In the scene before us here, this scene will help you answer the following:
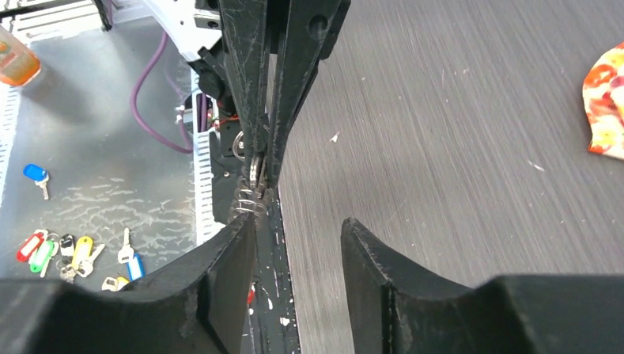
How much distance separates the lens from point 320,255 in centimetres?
47.2

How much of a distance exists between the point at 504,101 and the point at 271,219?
40.2 cm

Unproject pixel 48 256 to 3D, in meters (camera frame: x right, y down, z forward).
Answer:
(-0.397, 0.121, 0.498)

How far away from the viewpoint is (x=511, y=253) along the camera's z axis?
45.3 centimetres

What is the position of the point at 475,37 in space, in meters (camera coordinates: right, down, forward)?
(0.278, -0.237, 0.587)

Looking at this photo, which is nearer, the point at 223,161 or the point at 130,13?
the point at 223,161

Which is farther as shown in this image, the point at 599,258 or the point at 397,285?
the point at 599,258

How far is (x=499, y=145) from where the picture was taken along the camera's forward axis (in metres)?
0.51

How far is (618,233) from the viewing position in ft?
1.48

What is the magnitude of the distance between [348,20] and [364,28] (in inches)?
1.43

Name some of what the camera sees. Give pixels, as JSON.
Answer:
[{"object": "ring", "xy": [237, 145]}]

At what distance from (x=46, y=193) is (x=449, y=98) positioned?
67.0 centimetres

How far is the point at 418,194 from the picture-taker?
0.49 metres

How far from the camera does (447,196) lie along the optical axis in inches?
19.25

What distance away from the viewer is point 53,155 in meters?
0.57

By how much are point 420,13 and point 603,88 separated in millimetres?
303

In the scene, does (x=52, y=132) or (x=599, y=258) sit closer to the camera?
(x=599, y=258)

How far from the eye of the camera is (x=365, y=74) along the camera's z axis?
579mm
